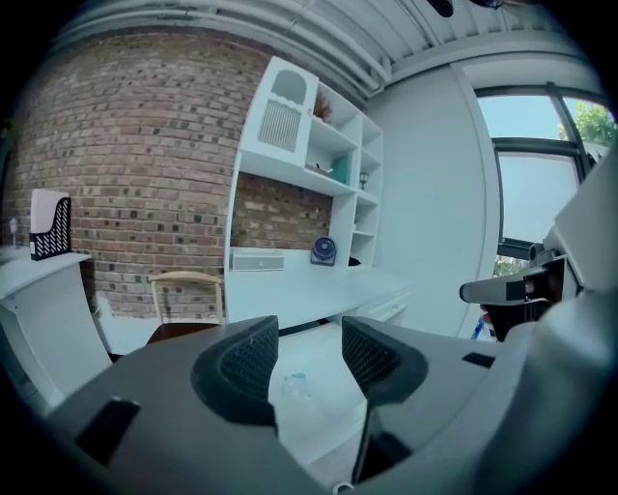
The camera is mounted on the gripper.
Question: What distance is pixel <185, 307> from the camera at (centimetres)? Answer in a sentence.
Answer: In this image, the depth of pixel <185, 307> is roughly 66.5 cm.

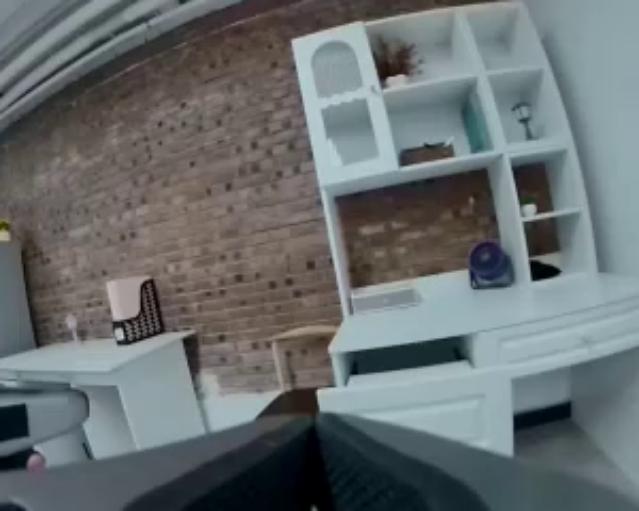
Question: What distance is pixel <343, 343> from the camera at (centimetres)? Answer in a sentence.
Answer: In this image, the depth of pixel <343, 343> is roughly 87.5 cm.

